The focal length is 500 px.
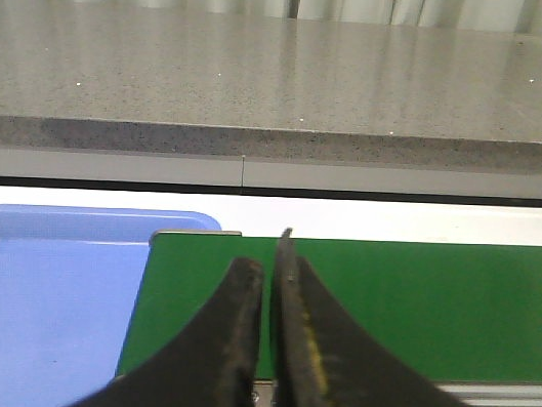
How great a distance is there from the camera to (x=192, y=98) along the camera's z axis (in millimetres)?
660

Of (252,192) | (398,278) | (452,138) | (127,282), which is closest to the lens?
(398,278)

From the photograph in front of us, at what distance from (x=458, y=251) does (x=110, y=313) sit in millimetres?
313

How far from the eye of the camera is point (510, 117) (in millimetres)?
669

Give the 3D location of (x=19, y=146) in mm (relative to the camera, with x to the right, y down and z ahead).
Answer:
(-300, -69, 602)

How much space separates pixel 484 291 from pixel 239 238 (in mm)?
205

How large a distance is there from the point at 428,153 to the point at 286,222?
7.64 inches

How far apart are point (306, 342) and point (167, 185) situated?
1.901ft

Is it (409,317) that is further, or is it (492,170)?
(492,170)

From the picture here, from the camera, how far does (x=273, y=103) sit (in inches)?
26.34

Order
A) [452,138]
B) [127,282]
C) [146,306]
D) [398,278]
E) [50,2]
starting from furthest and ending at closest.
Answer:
[50,2] > [452,138] > [127,282] > [398,278] > [146,306]

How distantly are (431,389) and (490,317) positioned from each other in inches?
13.85

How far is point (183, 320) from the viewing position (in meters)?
0.365

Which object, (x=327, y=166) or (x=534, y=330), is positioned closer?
(x=534, y=330)

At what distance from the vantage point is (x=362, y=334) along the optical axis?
0.083 metres

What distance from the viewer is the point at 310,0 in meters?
1.078

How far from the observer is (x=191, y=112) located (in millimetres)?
622

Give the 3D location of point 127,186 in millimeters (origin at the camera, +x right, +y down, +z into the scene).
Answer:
(-183, -22, 641)

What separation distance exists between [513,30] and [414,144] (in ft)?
2.338

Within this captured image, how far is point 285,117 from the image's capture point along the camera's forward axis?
2.054 ft

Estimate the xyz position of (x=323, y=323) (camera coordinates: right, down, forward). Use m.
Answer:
(0.009, 0.020, 0.086)

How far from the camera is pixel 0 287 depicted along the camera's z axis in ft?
1.555

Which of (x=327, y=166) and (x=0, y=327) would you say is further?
(x=327, y=166)
